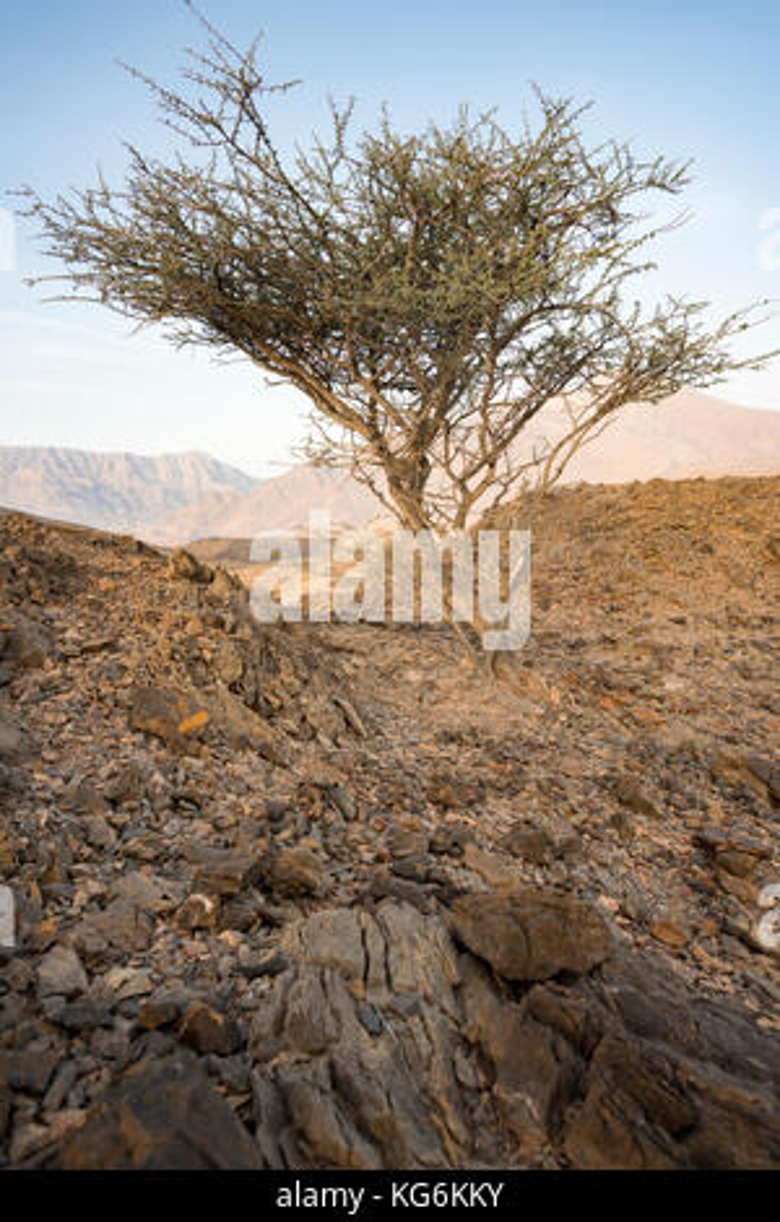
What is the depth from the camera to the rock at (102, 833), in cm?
262.8
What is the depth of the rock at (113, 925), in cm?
212.8
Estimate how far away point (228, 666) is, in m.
4.250
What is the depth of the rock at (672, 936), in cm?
275.0
